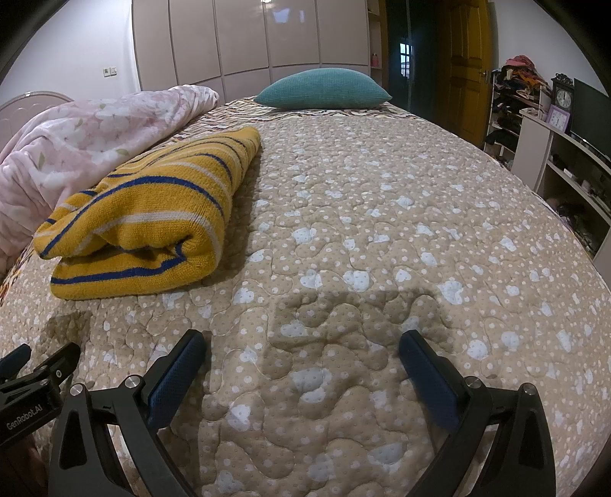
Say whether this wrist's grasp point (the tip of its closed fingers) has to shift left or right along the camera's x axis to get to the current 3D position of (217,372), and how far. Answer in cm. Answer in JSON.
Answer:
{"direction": "left", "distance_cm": 4.0}

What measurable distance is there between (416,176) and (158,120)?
779 mm

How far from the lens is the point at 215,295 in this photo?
0.128 m

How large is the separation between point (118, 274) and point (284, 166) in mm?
203

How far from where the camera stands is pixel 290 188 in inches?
8.26

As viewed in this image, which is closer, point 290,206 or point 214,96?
point 290,206

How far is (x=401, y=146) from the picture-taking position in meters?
0.302

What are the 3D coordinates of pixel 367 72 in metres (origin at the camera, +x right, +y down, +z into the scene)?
(0.577, -1.649, 1.479)

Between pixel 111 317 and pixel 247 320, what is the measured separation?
10.5 centimetres

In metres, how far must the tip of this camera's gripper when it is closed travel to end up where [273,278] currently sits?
0.033

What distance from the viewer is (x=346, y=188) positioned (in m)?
0.205

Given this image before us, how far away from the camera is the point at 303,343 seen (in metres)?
0.105

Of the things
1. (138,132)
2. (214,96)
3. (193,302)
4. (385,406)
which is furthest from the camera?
(214,96)

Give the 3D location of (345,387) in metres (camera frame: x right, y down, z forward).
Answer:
(0.019, 0.053, 0.089)

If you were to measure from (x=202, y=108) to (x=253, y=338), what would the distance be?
1.204m

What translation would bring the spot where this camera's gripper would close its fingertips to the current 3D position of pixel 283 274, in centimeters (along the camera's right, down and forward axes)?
(-1.2, -3.0, 0.6)

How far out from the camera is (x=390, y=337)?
105mm

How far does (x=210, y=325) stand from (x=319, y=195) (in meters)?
0.139

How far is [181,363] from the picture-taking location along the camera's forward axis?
0.077 m

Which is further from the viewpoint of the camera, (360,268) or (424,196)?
(424,196)

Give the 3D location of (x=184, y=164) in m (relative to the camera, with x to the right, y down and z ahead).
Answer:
(-0.068, -0.057, 0.116)

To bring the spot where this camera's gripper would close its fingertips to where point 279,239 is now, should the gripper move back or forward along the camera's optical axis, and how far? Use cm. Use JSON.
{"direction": "forward", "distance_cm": 2.7}

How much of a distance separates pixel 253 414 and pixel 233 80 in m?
2.257

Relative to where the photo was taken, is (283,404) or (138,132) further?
(138,132)

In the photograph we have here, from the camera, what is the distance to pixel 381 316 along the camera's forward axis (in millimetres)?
113

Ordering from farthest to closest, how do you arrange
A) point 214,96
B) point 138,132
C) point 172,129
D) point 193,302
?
point 214,96 > point 172,129 > point 138,132 > point 193,302

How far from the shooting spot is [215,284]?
134 mm
